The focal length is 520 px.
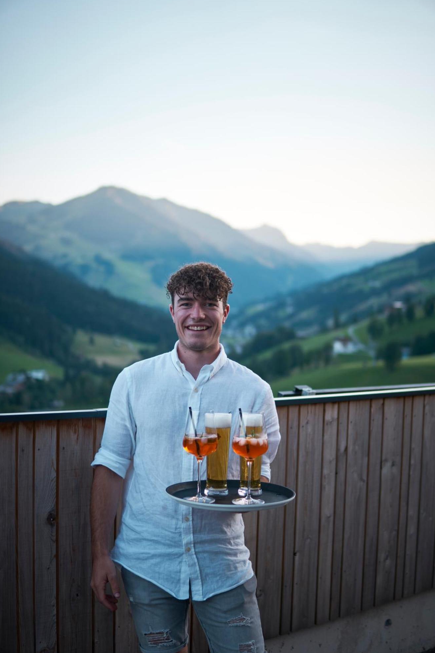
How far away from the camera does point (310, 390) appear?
9.20ft

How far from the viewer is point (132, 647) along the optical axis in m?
2.27

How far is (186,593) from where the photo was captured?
66.2 inches

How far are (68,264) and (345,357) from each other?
1534 inches

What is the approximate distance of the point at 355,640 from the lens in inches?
118

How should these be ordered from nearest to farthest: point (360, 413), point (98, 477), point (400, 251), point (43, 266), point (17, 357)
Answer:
point (98, 477) < point (360, 413) < point (17, 357) < point (43, 266) < point (400, 251)

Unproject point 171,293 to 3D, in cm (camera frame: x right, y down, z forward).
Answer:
(-17, -12, 192)

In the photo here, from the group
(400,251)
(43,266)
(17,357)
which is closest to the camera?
(17,357)

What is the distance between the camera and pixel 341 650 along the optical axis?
295cm

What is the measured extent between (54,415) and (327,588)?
6.11 ft

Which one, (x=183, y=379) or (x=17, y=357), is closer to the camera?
(x=183, y=379)

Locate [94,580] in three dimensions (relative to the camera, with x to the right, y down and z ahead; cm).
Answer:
(-42, 86, 176)

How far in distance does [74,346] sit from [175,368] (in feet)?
166

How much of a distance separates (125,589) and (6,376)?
145 ft

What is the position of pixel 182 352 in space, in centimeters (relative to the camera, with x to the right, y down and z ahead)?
(-13, 9, 187)

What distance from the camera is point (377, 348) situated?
45.9 meters

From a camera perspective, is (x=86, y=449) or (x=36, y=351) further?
(x=36, y=351)

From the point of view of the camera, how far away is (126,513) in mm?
1812

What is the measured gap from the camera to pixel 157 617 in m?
1.68

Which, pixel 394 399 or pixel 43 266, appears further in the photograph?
pixel 43 266

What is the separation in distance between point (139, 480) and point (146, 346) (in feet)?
163

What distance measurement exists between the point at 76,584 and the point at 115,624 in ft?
0.94

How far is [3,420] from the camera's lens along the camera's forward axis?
191 cm
